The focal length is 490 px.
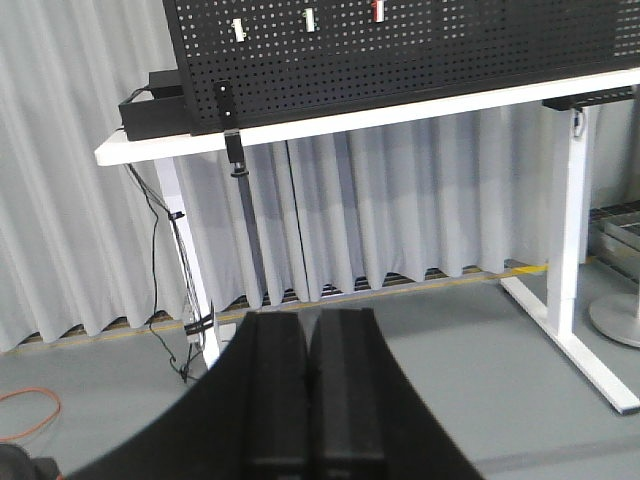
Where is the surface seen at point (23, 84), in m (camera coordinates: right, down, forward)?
(-0.896, -0.417, 1.548)

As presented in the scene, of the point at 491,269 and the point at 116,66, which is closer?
the point at 116,66

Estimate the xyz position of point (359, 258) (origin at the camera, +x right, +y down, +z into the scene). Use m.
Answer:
(0.188, 0.155, 1.867)

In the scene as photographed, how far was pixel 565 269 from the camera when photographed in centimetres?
141.6

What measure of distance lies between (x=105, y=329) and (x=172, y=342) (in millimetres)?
302

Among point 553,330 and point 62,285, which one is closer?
point 553,330

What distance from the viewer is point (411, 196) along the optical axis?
1748mm

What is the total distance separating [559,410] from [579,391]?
0.322 ft

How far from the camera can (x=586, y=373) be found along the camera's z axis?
1.363 m

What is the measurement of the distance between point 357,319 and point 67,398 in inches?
68.18

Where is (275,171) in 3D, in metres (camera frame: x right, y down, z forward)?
(-0.118, -0.158, 1.677)

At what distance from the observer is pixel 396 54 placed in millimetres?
941

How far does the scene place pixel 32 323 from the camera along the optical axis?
72.22 inches

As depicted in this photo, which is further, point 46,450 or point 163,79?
point 46,450

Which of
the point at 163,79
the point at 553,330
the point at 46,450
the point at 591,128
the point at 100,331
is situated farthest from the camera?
the point at 100,331

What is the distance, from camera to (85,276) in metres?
1.783

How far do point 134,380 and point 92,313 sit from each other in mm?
369

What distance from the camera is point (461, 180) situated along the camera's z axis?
177.4cm

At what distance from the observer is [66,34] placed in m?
1.531

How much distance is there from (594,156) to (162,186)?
1634mm

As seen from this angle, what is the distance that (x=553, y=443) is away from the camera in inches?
46.66

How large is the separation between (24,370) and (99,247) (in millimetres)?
486

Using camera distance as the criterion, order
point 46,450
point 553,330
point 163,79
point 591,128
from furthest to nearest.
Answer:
point 591,128, point 553,330, point 46,450, point 163,79
